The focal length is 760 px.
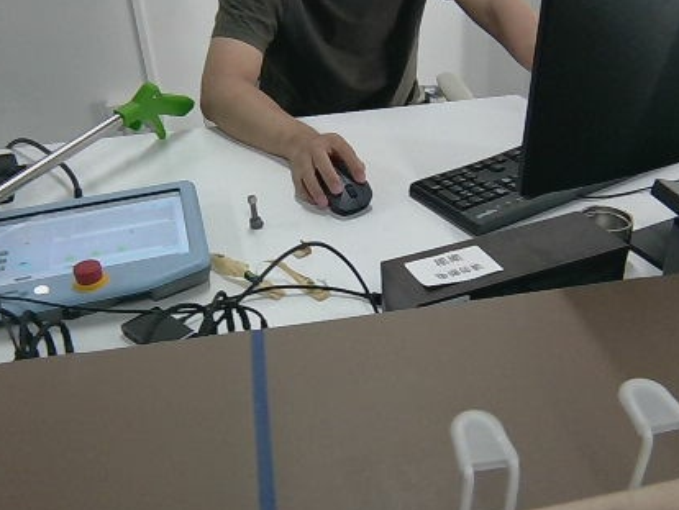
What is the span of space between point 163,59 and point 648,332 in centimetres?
206.3

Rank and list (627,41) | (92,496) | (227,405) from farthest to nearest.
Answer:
(627,41), (227,405), (92,496)

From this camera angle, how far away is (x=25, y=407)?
1.735 feet

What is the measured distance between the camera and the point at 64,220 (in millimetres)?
915

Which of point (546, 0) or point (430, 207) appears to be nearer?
point (546, 0)

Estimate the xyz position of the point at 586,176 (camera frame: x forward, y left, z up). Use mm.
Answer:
(689, -225, 72)

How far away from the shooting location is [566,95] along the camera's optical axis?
630 millimetres

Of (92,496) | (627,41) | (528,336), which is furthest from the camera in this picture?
(627,41)

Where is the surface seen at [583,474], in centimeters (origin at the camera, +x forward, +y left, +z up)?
(45.0, -14.5, -13.1)

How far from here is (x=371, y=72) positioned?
143.5cm

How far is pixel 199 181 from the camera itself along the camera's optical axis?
1.050 metres

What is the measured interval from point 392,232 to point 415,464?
0.469m

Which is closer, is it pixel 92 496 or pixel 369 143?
pixel 92 496

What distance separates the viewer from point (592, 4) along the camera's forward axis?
1.928 ft

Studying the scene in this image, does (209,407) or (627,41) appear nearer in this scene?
(209,407)

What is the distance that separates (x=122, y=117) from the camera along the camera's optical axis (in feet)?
3.478

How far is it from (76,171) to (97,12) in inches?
52.73

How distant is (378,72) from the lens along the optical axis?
1440mm

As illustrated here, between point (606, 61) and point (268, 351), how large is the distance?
0.364 metres

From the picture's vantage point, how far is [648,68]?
2.115 ft

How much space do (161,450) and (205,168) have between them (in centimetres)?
65.3

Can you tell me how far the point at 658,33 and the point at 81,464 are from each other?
553 millimetres

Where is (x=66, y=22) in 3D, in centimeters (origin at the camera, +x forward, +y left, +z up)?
(224.9, 80.6, 68.8)
